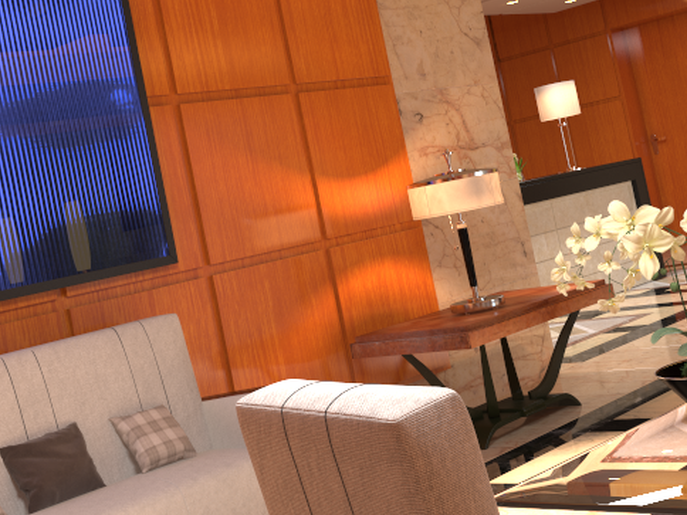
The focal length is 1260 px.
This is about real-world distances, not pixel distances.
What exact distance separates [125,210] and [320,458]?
142 inches

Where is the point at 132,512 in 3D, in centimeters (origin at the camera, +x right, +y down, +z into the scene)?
(-72, 87, 440)

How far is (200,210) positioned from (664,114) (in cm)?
1031

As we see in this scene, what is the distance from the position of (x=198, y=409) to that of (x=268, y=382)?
779mm

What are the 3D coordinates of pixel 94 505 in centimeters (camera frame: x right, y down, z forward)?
(-86, 85, 440)

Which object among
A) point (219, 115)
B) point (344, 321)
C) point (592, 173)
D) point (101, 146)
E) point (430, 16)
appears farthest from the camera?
point (592, 173)

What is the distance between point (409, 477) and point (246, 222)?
170 inches

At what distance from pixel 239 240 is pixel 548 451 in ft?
5.53

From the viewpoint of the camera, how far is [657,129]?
1502cm

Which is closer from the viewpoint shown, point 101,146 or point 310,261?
point 101,146

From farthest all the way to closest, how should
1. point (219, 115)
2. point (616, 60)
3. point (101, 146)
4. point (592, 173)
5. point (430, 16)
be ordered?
1. point (616, 60)
2. point (592, 173)
3. point (430, 16)
4. point (219, 115)
5. point (101, 146)

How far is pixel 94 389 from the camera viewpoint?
486 cm

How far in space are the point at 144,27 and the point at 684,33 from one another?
33.9 feet

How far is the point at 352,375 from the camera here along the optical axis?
638 centimetres

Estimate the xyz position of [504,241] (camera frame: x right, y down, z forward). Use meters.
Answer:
(0.95, -0.10, 7.53)

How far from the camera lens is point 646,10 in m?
14.5

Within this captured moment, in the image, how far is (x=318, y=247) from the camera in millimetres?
6323

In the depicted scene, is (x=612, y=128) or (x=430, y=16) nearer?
(x=430, y=16)

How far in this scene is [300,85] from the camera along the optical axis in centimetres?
636

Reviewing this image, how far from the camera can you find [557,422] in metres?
6.29

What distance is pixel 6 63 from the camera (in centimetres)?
500

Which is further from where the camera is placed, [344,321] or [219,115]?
[344,321]

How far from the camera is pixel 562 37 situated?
15.2 meters
